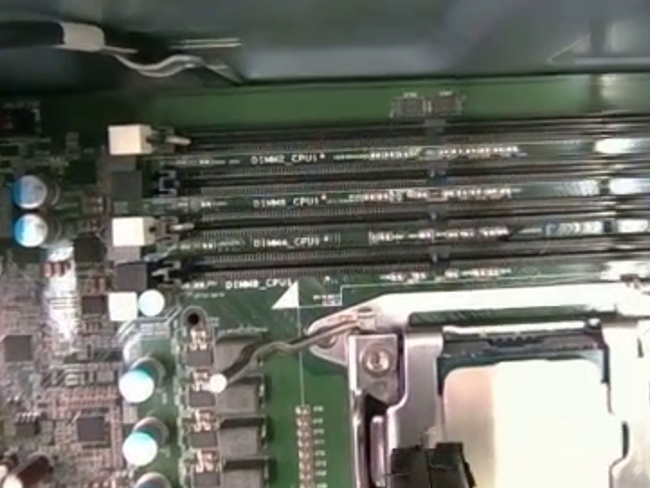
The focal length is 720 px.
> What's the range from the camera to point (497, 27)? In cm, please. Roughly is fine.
It's 13cm away.
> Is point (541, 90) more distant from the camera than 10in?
nope
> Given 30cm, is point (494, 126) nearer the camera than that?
yep
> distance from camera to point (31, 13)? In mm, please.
It's roughly 119mm from the lens.
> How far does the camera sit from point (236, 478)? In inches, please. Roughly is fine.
Close to 7in.
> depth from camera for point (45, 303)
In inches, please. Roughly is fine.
Maybe 7in.
